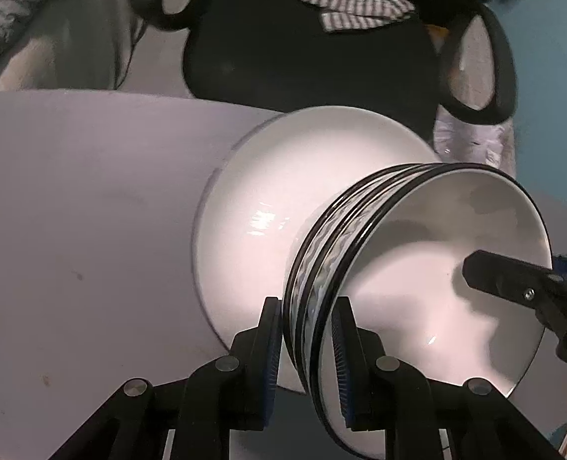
Between point 305,198 and point 425,94, what's the distance? Measure in cm. Round it. Tell me briefly.
About 46 centimetres, straight-line.
Point 427,35 vs point 482,225: is the first one nearer the camera?
no
How far off is point 396,341 from whoever took this picture? Measure in cm. Round it. Tell me briefly.
Depth: 13 centimetres.
Depth to point 261,432, please. Measure in cm. Round it. Answer in a sentence.
It's about 20 centimetres away.
depth from camera for point 483,0
Measure in cm. Round it. Answer in a sentence.
It's 61 centimetres away.
How far does the camera sit from point 425,94? Measure in cm. Round it. Answer in a sentence.
I'd estimate 48 centimetres.
Depth estimate for point 305,198, please. Measure in cm. Round it. Tell me briefly.
Roughly 17 centimetres from the viewpoint.
